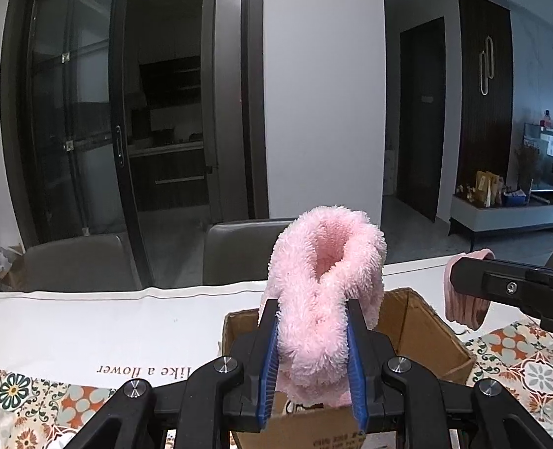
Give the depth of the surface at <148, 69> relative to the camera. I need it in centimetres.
about 298.6 centimetres
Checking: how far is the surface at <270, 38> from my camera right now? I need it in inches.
about 46.6 inches
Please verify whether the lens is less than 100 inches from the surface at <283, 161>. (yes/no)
yes
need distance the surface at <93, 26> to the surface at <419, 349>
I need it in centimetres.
about 187.2 centimetres
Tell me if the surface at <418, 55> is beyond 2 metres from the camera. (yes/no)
yes
